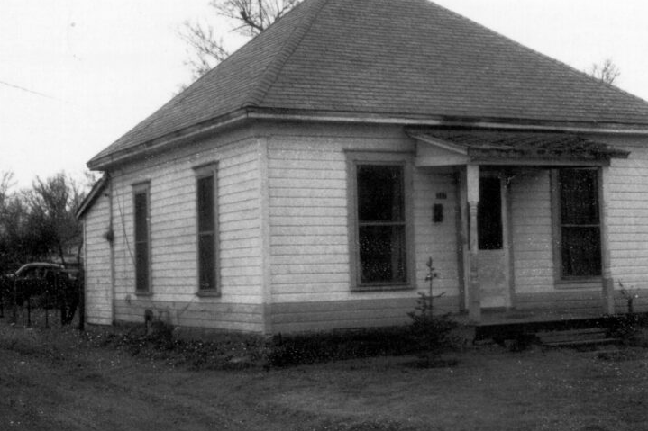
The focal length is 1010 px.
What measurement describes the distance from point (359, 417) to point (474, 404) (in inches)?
50.9

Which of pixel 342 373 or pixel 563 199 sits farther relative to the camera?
pixel 563 199

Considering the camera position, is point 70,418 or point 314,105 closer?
point 70,418

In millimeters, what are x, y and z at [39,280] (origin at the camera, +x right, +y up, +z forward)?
(-8540, -1943, 30610)

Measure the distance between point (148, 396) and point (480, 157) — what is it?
228 inches

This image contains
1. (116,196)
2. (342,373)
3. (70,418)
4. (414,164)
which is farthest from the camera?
(116,196)

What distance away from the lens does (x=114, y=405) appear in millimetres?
12143

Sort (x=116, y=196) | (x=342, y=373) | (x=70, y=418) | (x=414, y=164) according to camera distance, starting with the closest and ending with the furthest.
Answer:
(x=70, y=418)
(x=342, y=373)
(x=414, y=164)
(x=116, y=196)

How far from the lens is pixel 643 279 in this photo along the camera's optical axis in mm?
17771

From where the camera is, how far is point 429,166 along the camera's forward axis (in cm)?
1560

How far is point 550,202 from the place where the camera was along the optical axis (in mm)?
16986

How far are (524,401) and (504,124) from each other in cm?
665

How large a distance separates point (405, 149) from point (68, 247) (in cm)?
3962

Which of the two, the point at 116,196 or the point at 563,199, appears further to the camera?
the point at 116,196

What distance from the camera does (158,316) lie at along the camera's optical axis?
1877 cm

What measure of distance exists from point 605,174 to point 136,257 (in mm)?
9162

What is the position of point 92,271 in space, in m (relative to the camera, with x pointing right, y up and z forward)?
(-5.08, -1.22, 22.35)

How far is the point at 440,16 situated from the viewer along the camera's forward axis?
65.3 feet

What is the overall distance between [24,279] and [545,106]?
1833 cm

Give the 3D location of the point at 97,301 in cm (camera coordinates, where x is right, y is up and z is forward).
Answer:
(-489, -187, 2204)

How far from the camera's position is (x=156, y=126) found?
19372 mm

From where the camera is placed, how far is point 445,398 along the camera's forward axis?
11272mm

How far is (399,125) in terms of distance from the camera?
15752 millimetres
